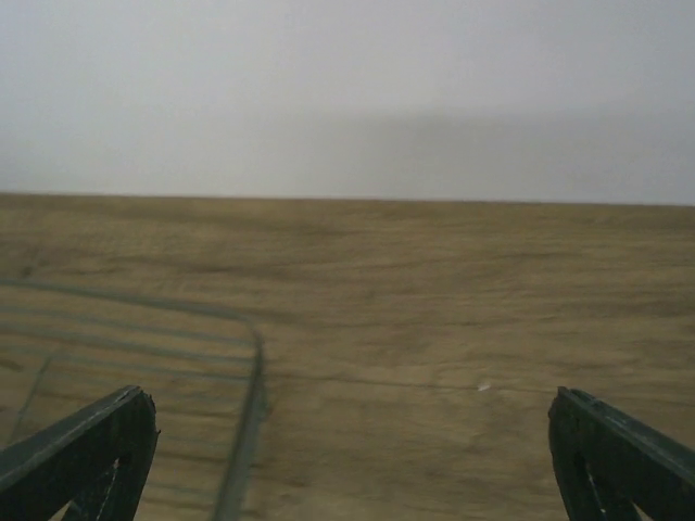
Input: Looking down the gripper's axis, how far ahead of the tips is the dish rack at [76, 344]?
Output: 22.5 centimeters ahead.
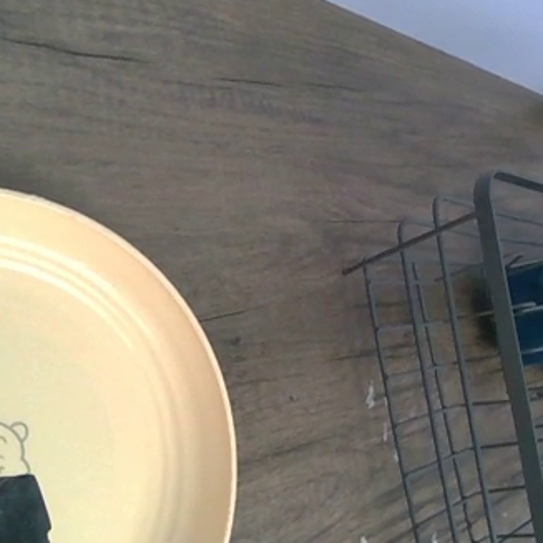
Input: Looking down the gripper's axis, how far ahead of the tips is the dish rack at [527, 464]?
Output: 18.3 centimeters ahead.
